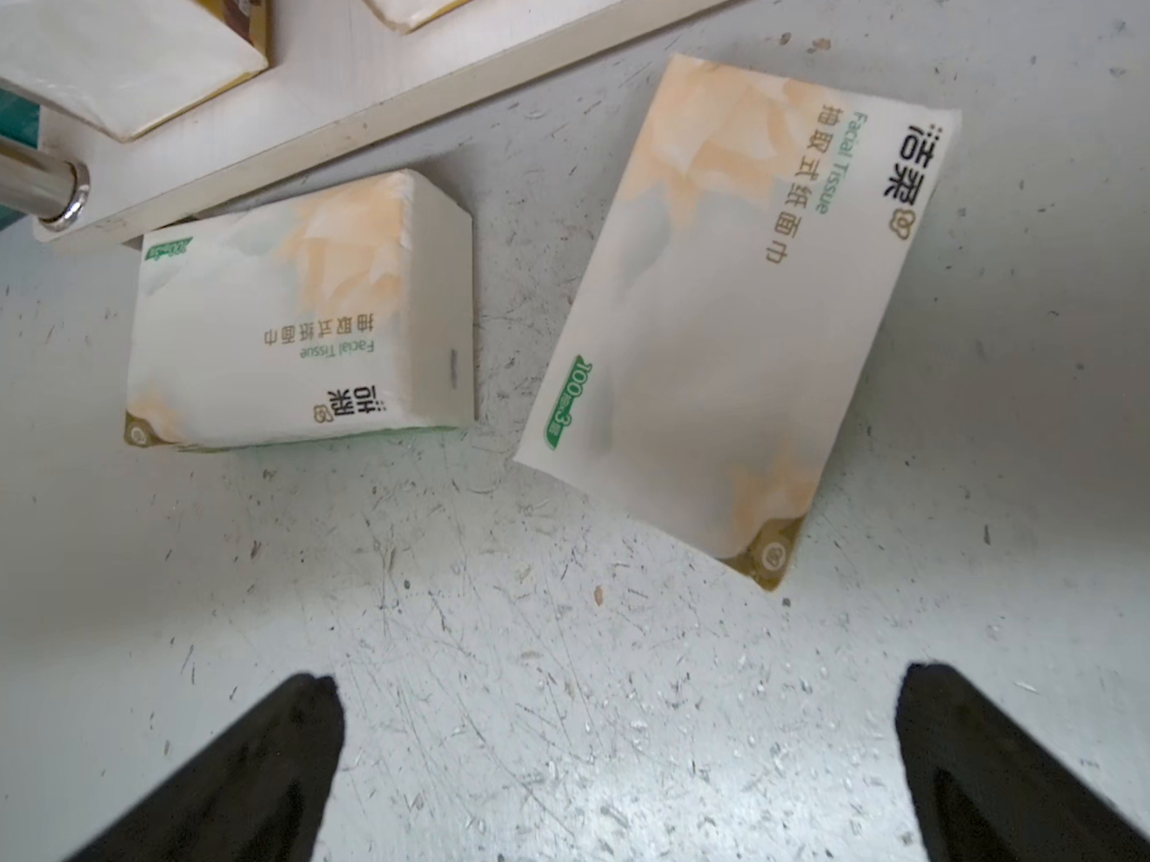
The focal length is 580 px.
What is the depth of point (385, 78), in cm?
21.8
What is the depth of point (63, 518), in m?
0.32
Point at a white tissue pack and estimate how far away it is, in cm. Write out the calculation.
Pixel: (776, 185)
Endpoints: (647, 522), (815, 85)
Apparent size = √((815 − 647)² + (522 − 85)²) = 468 px
Actual size ≈ 13.4 cm
Depth = focal length × actual size / apparent size = 580 × 13.4 / 468 = 16.6 cm
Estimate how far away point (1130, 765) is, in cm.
17.2
